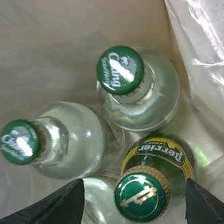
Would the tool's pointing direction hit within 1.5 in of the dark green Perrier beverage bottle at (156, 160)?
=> Yep.
